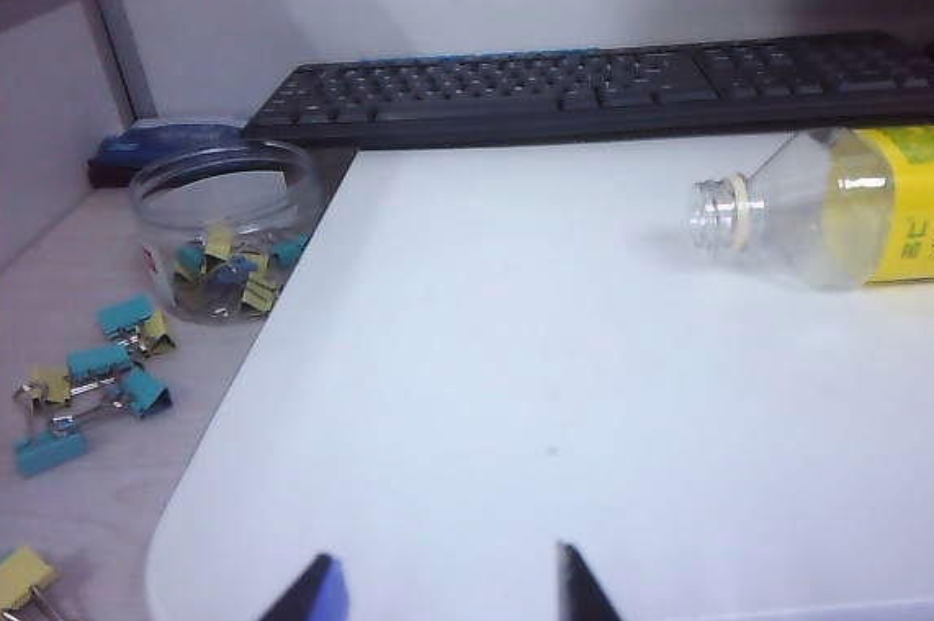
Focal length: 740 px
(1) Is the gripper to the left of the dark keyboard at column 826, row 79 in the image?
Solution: yes
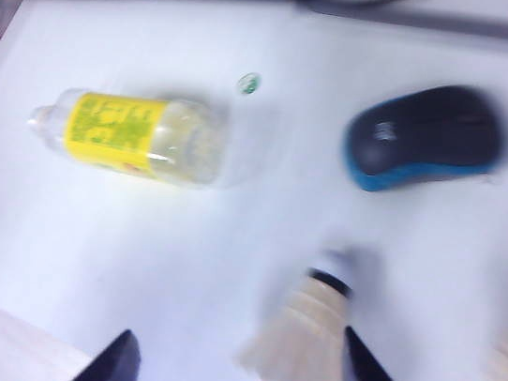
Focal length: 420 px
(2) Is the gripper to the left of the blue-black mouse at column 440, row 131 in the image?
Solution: yes
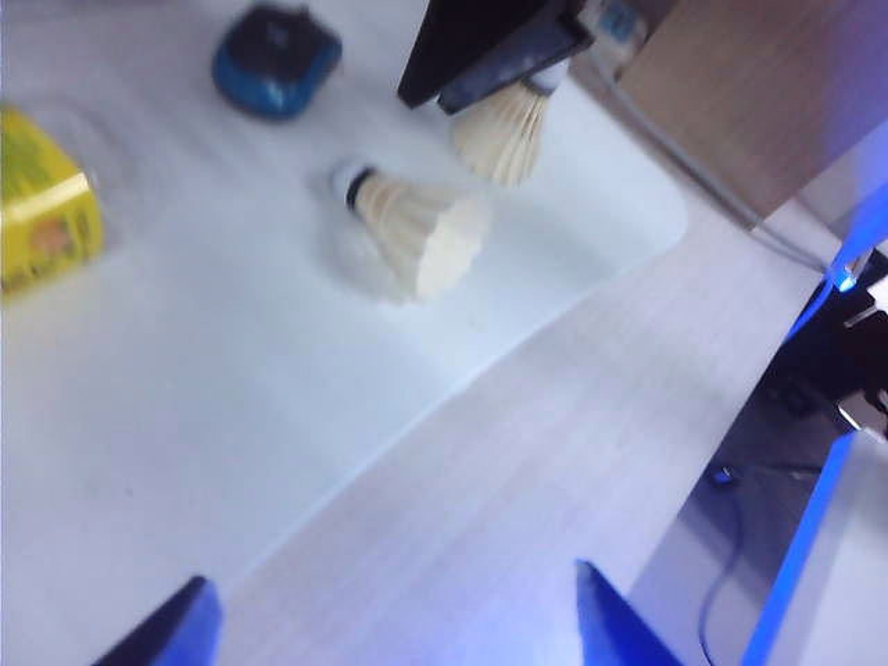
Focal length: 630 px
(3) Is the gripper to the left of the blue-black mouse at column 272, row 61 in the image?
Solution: no
